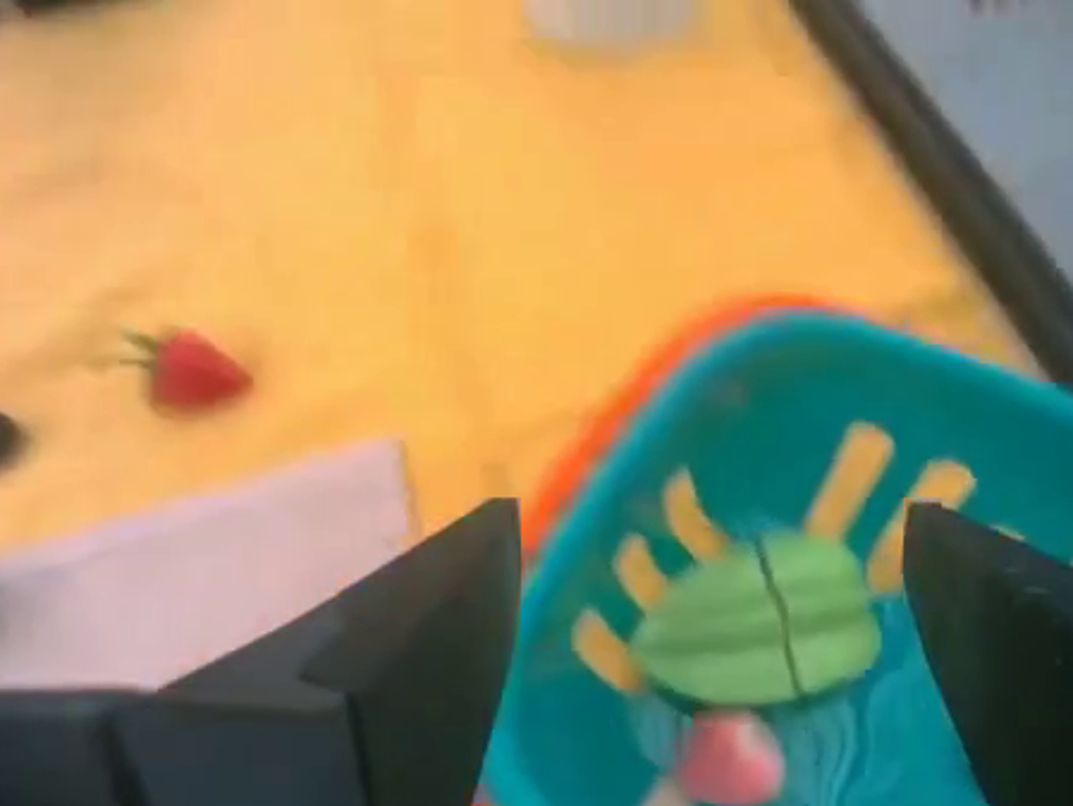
1. To approach the green leafy toy from the side facing the strawberry at pixel (194, 367), do I come in from the left or right, in the camera view?
Left.
2. Would it be a mistake to describe the strawberry at pixel (194, 367) as being to the right of the green leafy toy in this photo?
Yes.
